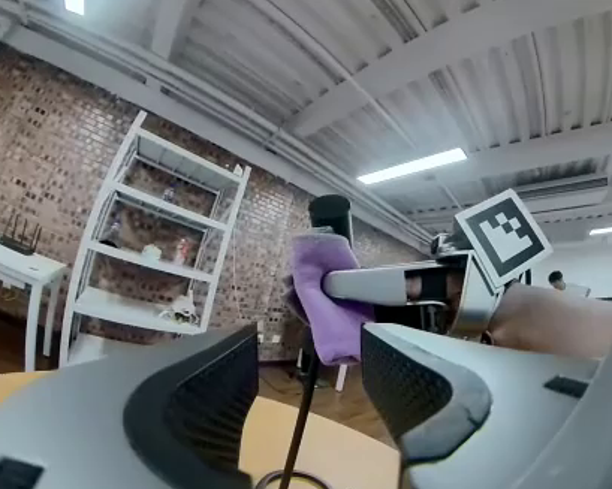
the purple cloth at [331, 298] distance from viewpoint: 7.9 in
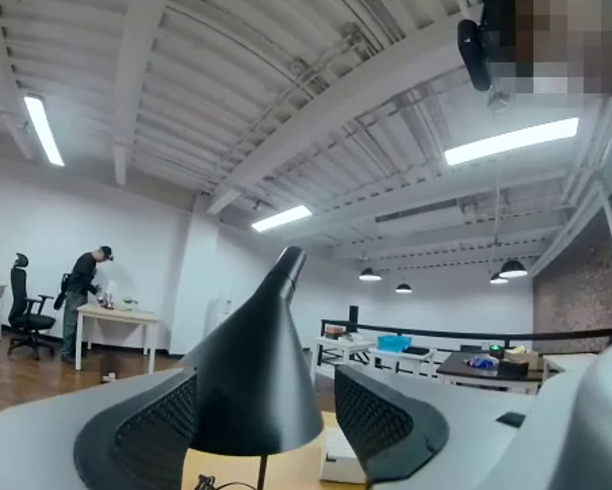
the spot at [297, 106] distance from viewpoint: 71.9 in
